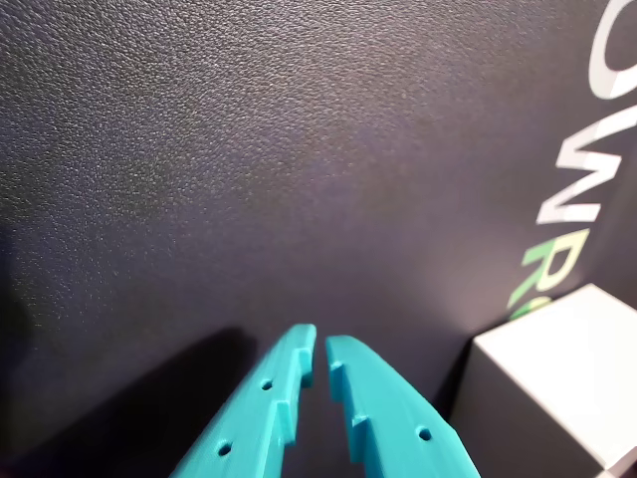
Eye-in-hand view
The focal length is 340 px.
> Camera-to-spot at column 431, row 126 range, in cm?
13.0
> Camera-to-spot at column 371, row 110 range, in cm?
11.7
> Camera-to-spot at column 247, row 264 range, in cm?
12.4
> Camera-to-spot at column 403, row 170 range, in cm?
13.4
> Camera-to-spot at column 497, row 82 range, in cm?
13.3
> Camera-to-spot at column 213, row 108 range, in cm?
9.7
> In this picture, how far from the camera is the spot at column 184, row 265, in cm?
11.5
